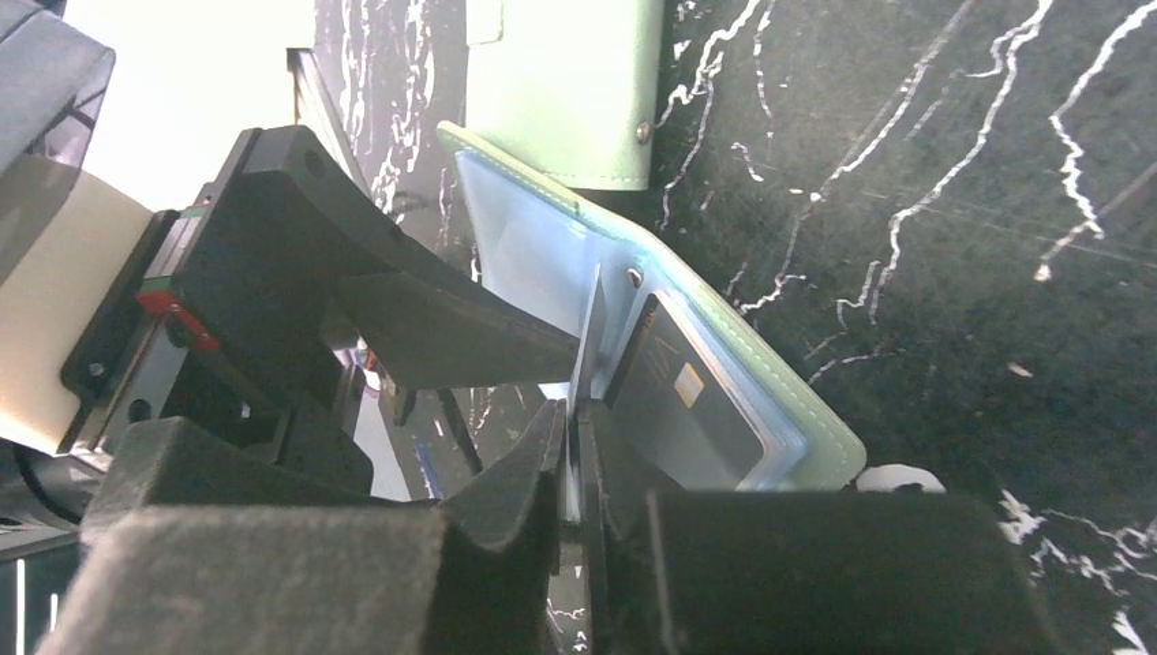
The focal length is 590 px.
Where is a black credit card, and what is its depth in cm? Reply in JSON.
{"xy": [681, 422], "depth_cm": 16.5}
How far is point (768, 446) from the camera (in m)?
0.141
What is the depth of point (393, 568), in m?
0.039
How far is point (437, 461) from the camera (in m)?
0.405
